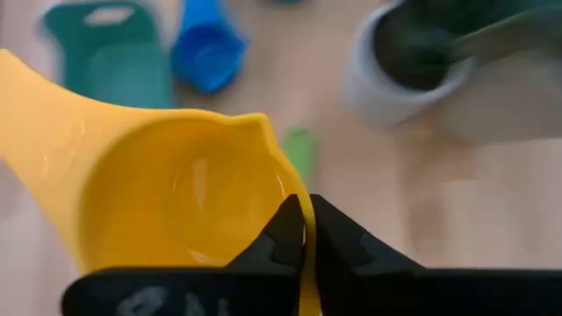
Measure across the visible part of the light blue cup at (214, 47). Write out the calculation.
True span ≈ 6.6 cm
Edge pixels: (178, 37), (242, 55)
Span in the image = √((242 - 178)² + (55 - 37)²) = 66 px
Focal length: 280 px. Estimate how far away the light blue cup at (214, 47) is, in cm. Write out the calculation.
Distance = focal length · true span / span in the image = 280 · 6.6 / 66 = 28.0 cm
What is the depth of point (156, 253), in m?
0.119
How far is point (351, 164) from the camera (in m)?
0.297
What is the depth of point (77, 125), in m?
0.099
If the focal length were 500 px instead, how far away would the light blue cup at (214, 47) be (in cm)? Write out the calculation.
Distance = focal length · true span / span in the image = 500 · 6.6 / 66 = 50.0 cm
